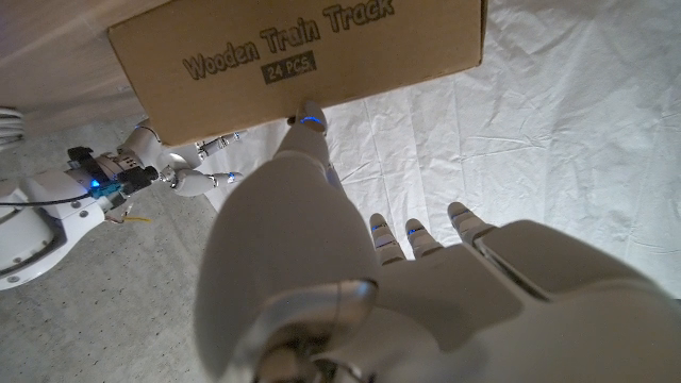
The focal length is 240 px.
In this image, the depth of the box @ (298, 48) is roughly 12.8 cm.
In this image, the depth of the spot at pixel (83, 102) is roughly 32.4 cm.
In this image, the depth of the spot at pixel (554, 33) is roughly 51.5 cm.
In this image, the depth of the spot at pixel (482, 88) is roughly 59.5 cm.
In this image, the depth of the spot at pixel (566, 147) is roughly 59.5 cm.
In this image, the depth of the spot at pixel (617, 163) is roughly 58.3 cm.
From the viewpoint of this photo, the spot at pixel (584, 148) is 58.5 cm away.
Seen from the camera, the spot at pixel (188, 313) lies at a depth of 88.5 cm.
